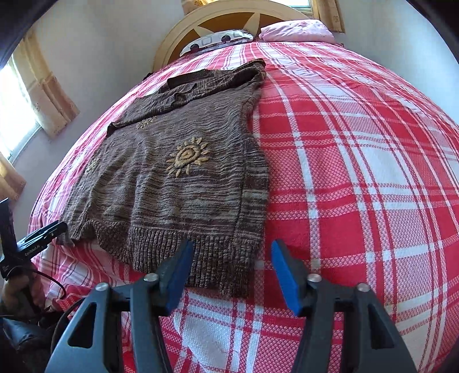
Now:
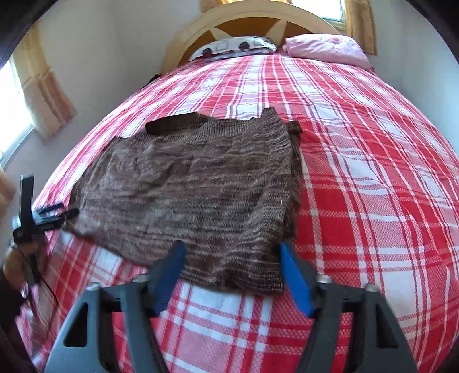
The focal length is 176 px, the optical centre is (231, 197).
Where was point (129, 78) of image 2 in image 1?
[123, 79]
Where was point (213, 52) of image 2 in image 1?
[199, 47]
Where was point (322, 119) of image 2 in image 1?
[279, 64]
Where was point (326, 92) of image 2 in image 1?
[286, 56]
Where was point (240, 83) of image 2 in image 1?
[225, 60]
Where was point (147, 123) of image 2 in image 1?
[167, 80]
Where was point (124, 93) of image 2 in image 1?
[120, 93]
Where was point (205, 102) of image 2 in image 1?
hidden
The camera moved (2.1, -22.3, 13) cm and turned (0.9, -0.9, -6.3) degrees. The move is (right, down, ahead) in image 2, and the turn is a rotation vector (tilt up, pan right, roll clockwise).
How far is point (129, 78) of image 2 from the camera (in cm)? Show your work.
Match in image 1: (123, 79)
Lens distortion: too large to triangulate
Depth ≈ 148.5 cm
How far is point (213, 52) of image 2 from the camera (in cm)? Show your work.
Match in image 1: (199, 47)
Lens distortion: too large to triangulate
Depth ≈ 96.2 cm
